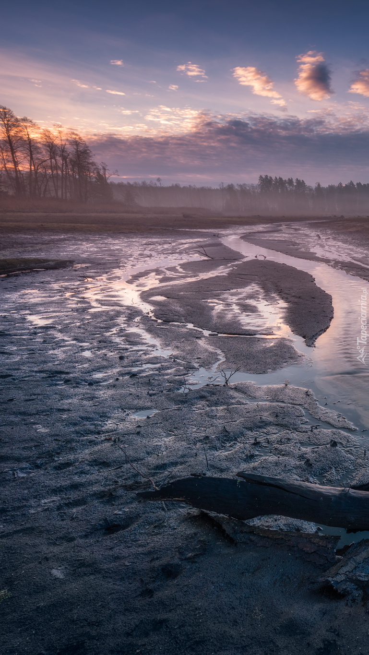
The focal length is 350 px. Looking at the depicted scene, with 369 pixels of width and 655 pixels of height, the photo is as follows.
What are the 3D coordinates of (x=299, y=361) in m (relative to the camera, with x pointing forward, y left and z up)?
(5.13, -1.69, -0.50)

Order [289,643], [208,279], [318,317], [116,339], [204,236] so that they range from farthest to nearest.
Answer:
[204,236] > [208,279] > [318,317] > [116,339] > [289,643]

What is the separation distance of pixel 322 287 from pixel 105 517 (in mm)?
9348

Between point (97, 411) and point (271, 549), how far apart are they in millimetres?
2279

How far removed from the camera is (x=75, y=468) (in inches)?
114

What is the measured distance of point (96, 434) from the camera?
3.37m

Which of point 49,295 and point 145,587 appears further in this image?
point 49,295

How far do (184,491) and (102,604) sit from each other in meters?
0.91

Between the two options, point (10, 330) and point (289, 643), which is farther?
point (10, 330)

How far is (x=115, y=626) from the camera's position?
1.70 m

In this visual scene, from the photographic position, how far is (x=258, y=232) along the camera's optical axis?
33.1 m

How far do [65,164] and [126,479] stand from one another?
2704 inches

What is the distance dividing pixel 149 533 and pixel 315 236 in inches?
1158

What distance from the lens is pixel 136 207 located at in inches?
2790

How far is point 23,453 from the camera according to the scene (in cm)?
307

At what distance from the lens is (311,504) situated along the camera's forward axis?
240 centimetres

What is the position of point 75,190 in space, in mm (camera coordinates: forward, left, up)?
(63625, 19933, 25114)

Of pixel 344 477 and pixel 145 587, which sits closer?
pixel 145 587

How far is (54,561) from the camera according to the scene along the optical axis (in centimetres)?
206

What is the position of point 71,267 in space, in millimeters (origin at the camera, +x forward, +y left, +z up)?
(14008, 4543, 2417)

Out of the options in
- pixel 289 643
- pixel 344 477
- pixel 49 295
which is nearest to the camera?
pixel 289 643

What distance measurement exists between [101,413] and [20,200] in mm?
52182

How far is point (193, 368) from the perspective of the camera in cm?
487
